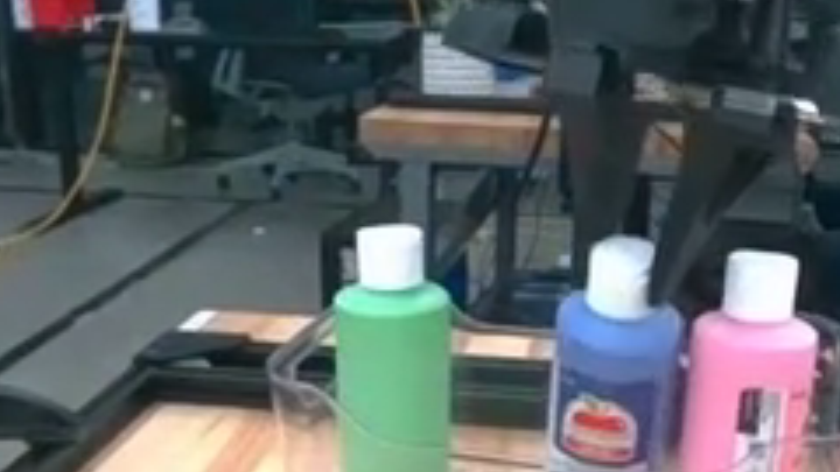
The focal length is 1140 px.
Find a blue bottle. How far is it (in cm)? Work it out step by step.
Location: (614, 330)
Opposite edges: (549, 414), (668, 424)
Apparent span = sqrt((668 - 549)^2 + (424 - 414)^2) = 119 px
Real span: about 4.9 cm
Distance from the camera = focal length * real span / apparent span = 1140 * 4.9 / 119 = 46.9 cm
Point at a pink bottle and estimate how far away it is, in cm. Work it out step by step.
Location: (754, 347)
Opposite edges: (680, 443), (802, 455)
Apparent span = sqrt((802 - 680)^2 + (455 - 443)^2) = 123 px
Real span: about 4.8 cm
Distance from the camera = focal length * real span / apparent span = 1140 * 4.8 / 123 = 44.5 cm
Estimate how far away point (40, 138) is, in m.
4.817
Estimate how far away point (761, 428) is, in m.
0.442
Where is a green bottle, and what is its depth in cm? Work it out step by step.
Location: (397, 312)
Opposite edges: (341, 410), (449, 410)
Apparent span = 449 - 341 = 108 px
Real span: about 4.6 cm
Distance from the camera = focal length * real span / apparent span = 1140 * 4.6 / 108 = 48.6 cm
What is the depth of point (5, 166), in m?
4.951
